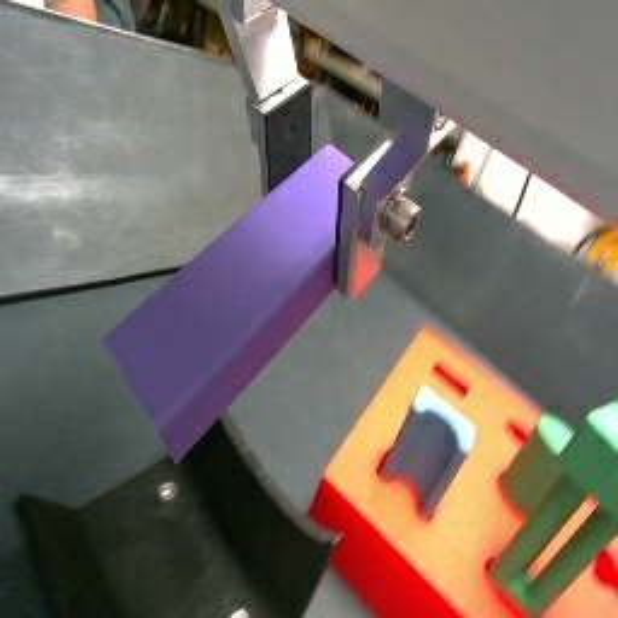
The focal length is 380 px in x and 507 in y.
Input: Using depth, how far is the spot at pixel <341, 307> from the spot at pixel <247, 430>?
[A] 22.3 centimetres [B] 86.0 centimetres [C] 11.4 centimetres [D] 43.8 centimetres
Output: A
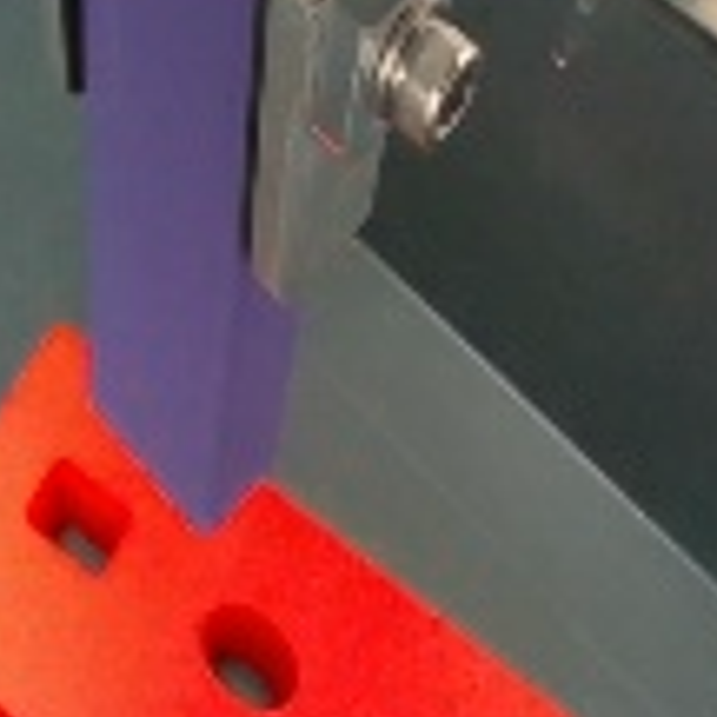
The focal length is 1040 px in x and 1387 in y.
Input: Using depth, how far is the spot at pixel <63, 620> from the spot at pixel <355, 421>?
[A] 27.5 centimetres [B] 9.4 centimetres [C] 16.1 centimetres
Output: C
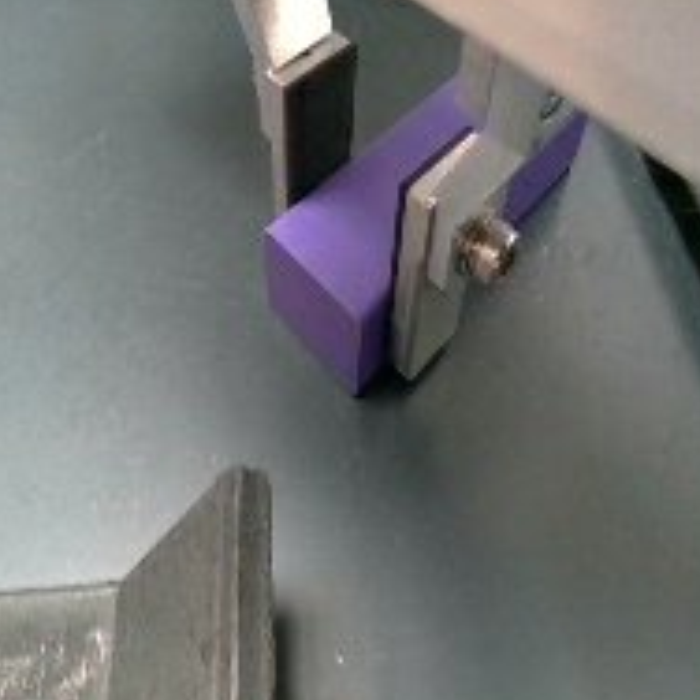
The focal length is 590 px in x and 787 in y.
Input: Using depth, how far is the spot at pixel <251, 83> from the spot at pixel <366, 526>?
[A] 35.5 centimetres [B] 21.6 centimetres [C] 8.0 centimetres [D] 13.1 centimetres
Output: D
